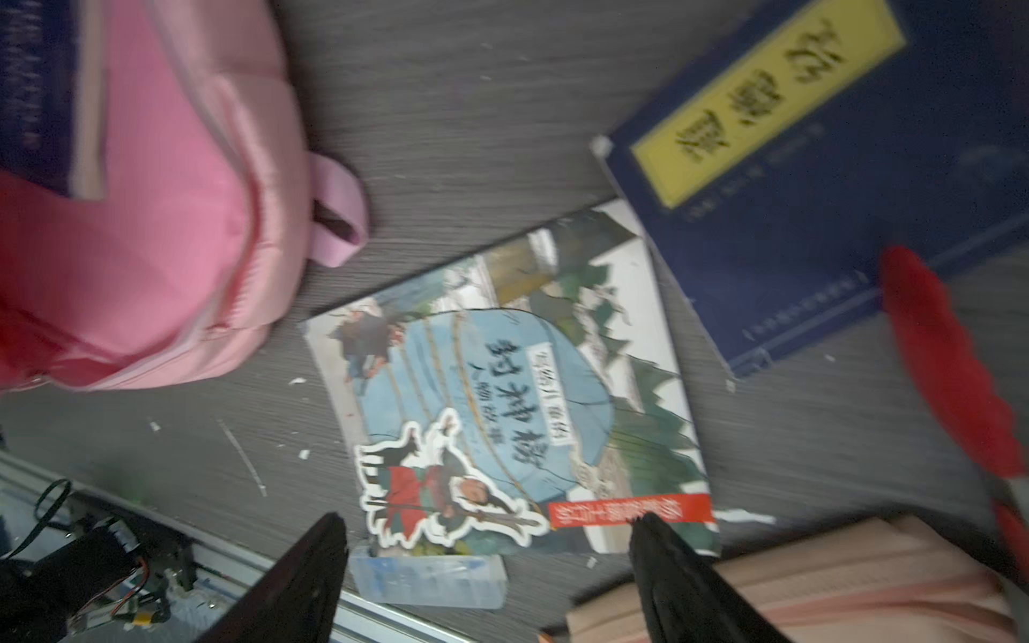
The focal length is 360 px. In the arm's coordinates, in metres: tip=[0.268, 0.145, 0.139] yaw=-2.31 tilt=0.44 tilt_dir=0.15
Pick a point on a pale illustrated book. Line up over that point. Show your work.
Pale illustrated book: pixel (517, 390)
Where the gripper would land: (583, 377)
Offset right in the image ~ -0.040 m
Offset up in the image ~ -0.013 m
Image right, in the arm's axes = (cos(yaw), sin(yaw)) = (cos(-2.31), sin(-2.31)) = (-0.674, -0.739)
Image up, in the arm's axes = (-sin(yaw), cos(yaw)) = (0.739, -0.674)
Move = offset right * image right + offset up * image up = -0.040 * (-0.674, -0.739) + (-0.013) * (0.739, -0.674) = (0.017, 0.038) m
Goal = tip + move = (0.268, 0.145) + (0.017, 0.038) = (0.285, 0.183) m
Distance to move = sqrt(0.017**2 + 0.038**2) = 0.042 m
Lined up before moving (within 0.02 m)? 0.042 >= 0.02, so no
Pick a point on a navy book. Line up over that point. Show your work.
Navy book: pixel (807, 195)
Where the gripper would land: (583, 377)
Offset right in the image ~ 0.091 m
Offset up in the image ~ 0.089 m
Image right, in the arm's axes = (cos(yaw), sin(yaw)) = (cos(-2.31), sin(-2.31)) = (-0.674, -0.739)
Image up, in the arm's axes = (-sin(yaw), cos(yaw)) = (0.739, -0.674)
Move = offset right * image right + offset up * image up = 0.091 * (-0.674, -0.739) + 0.089 * (0.739, -0.674) = (0.004, -0.127) m
Goal = tip + move = (0.268, 0.145) + (0.004, -0.127) = (0.272, 0.018) m
Distance to move = sqrt(0.004**2 + (-0.127)**2) = 0.127 m
Lined up before moving (within 0.02 m)? 0.127 >= 0.02, so no
